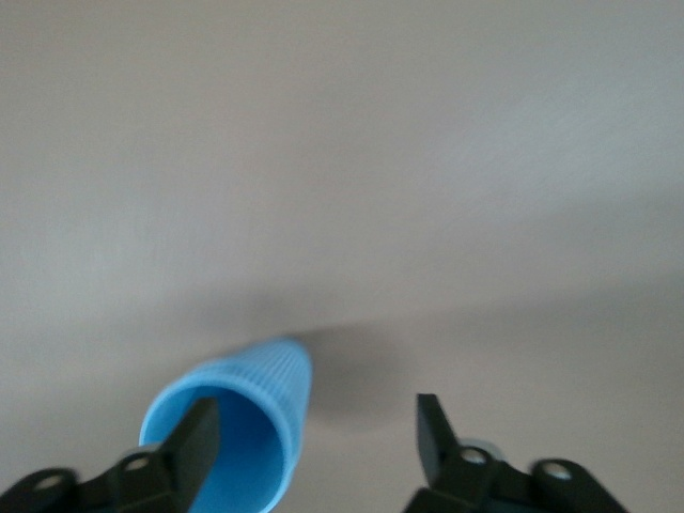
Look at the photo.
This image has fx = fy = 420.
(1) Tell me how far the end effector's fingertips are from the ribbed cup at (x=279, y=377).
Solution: Approx. 75 millimeters.
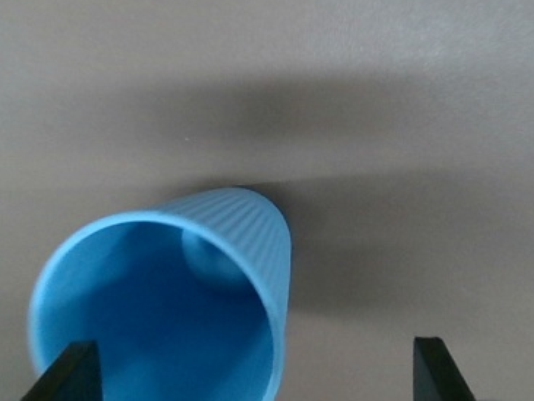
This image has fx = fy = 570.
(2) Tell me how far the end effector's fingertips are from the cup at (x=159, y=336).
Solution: Approx. 83 millimeters.
